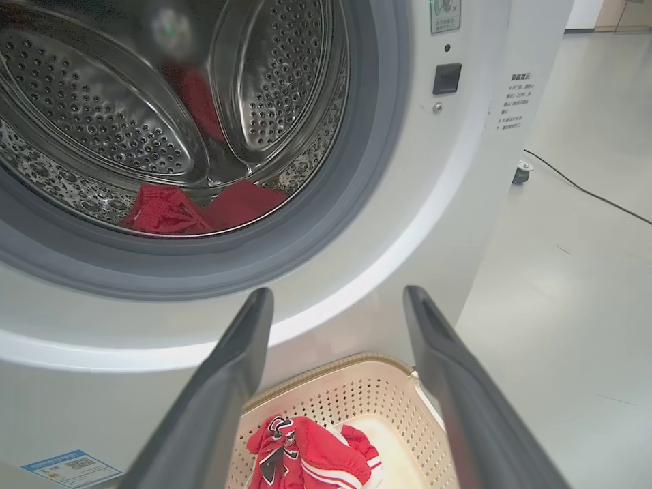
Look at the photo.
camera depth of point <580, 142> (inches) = 46
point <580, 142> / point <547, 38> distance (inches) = 48
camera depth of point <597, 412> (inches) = 19
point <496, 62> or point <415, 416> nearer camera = point <496, 62>
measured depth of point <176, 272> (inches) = 11
